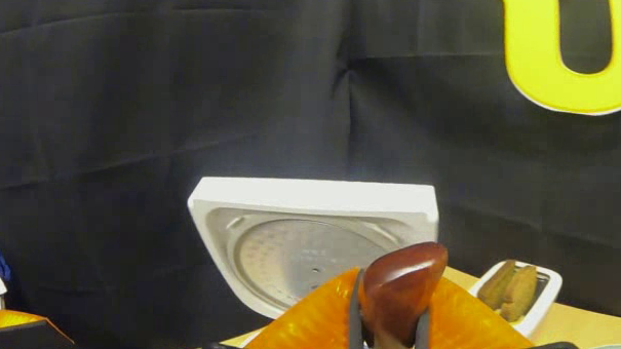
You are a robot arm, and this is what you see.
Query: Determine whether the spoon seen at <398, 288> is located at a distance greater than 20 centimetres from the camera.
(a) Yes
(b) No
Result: b
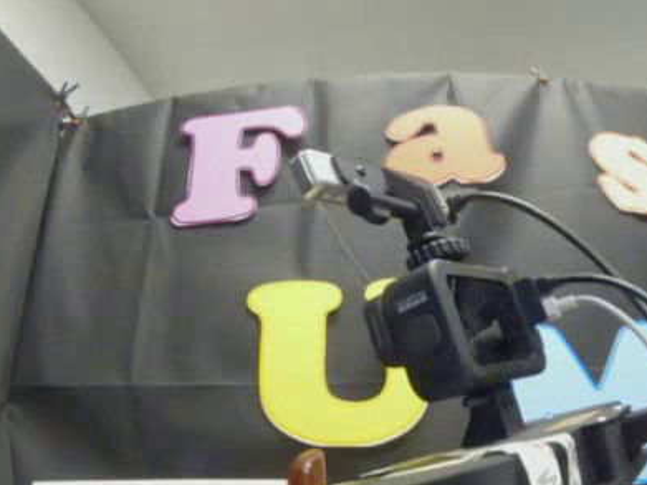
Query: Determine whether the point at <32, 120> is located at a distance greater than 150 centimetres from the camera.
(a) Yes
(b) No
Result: b
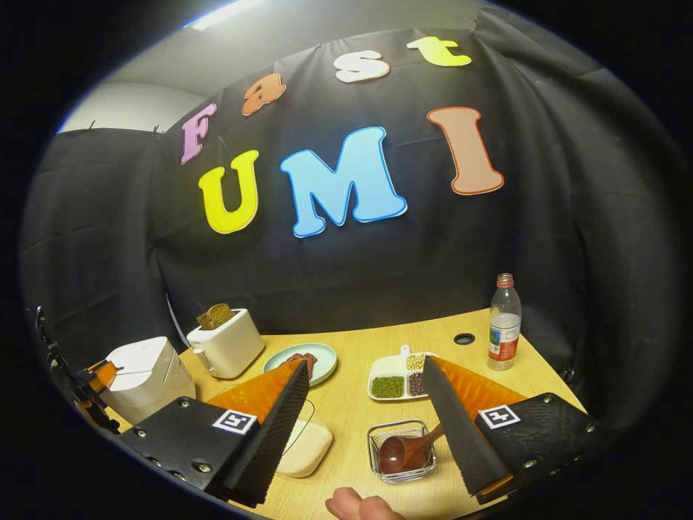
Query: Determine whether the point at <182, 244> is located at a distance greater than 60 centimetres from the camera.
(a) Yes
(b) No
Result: a
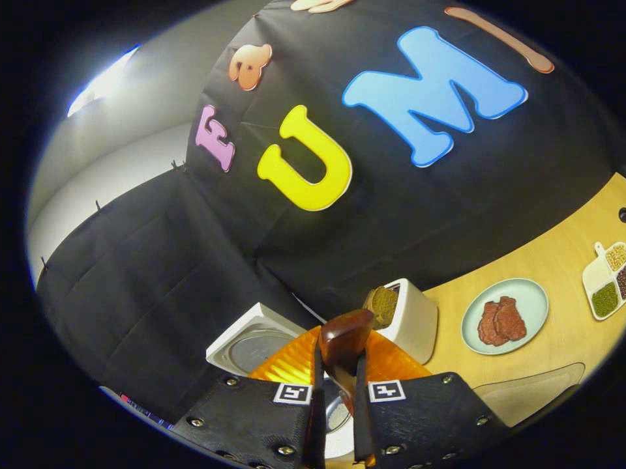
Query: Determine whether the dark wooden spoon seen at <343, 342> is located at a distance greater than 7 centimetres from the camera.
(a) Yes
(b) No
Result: a
